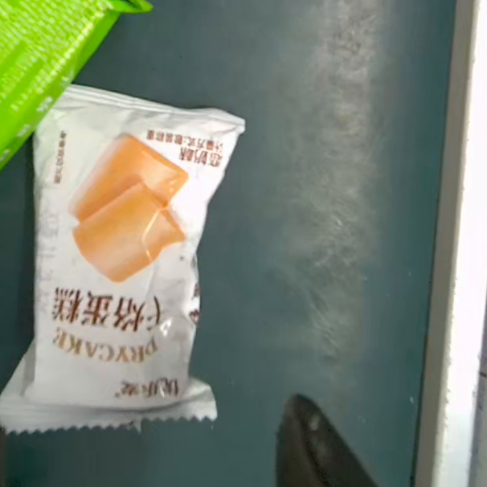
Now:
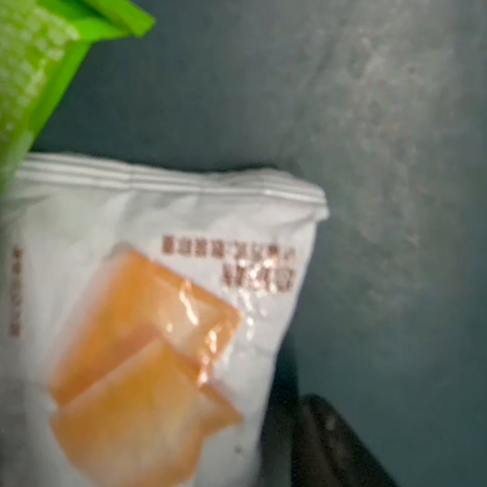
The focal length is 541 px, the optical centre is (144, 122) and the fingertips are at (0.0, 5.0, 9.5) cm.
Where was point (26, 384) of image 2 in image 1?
[61, 211]
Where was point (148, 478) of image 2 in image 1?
[127, 263]
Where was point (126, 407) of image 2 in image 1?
[119, 221]
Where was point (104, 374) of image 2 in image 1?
[108, 202]
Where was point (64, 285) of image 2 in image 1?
[89, 153]
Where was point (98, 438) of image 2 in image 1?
[100, 240]
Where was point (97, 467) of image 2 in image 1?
[98, 257]
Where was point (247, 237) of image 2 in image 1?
[195, 135]
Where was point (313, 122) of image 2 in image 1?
[244, 84]
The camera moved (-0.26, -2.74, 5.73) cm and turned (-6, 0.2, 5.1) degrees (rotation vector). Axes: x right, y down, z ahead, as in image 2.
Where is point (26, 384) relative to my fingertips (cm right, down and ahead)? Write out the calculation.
Match in image 1: (61, 211)
Lens distortion: small
Without the rotation = (61, 211) rotated by (6, -0.2, -5.1) degrees = (66, 161)
Disparity in y = 161 - 384 = -223 px
Pixels from centre = 161 - 122 = 39 px
Depth = (focal length * move down - pixels from centre * move ahead) / disparity = (541 * (-2.74) - 39 * 5.73) / (-223) = (-1482.34 - 223.47) / (-223) = -1705.81 / (-223) = 7.6 cm
Right of the camera ≈ -1.7 cm
Down from the camera ≈ 3.5 cm
From the fingertips = (right, down, depth) - fingertips = (-1.7, 3.5, 7.6) - (0.0, 5.0, 9.5) = (-1.7, -1.5, -1.9) cm
Between the fingers? no
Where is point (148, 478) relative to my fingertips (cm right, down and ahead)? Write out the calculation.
Match in image 1: (127, 263)
Lens distortion: small
Without the rotation = (127, 263) rotated by (6, -0.2, -5.1) degrees = (135, 205)
Disparity in y = 205 - 478 = -273 px
Pixels from centre = 205 - 122 = 83 px
Depth = (focal length * move down - pixels from centre * move ahead) / disparity = (541 * (-2.74) - 83 * 5.73) / (-273) = (-1482.34 - 475.59) / (-273) = -1957.93 / (-273) = 7.2 cm
Right of the camera ≈ 0.0 cm
Down from the camera ≈ 4.4 cm
From the fingertips = (right, down, depth) - fingertips = (0.0, 4.4, 7.2) - (0.0, 5.0, 9.5) = (0.0, -0.6, -2.3) cm
Between the fingers? maybe
